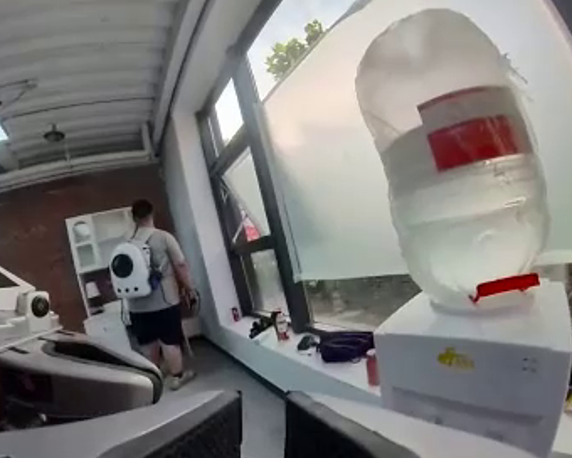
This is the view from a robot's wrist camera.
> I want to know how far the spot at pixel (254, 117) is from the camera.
1.81 m
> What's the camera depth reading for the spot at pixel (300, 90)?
1.47 m
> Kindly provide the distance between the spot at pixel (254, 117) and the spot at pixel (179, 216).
1.65 m
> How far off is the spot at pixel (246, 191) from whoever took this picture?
2.26 m
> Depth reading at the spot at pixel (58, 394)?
0.10 m
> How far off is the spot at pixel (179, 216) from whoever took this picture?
2.90 m
